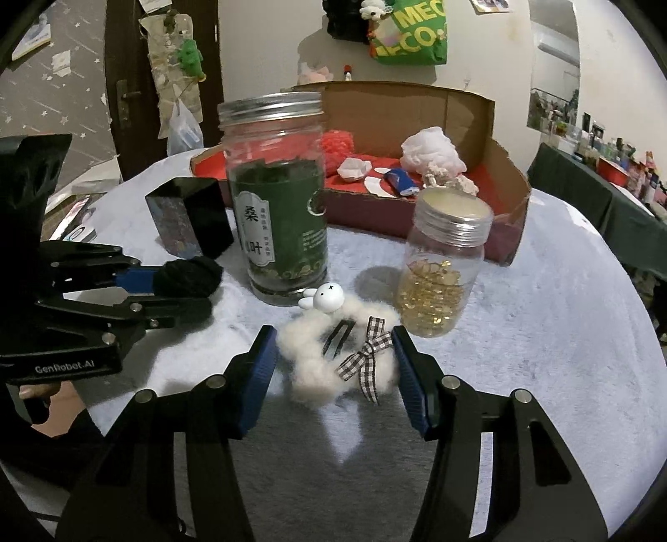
Find the depth of the spot at pixel (382, 56).
807 millimeters.
camera-to-spot at pixel (297, 406) minus camera-to-spot at pixel (371, 482)?
32 millimeters.
what depth is the spot at pixel (362, 66) at
986 millimeters.
Now determine: the spot at pixel (182, 398) or the spot at pixel (330, 89), which is farther from the camera?
The spot at pixel (330, 89).
How far does the spot at pixel (331, 212) lie from the point of view of this shot?
229 millimeters.
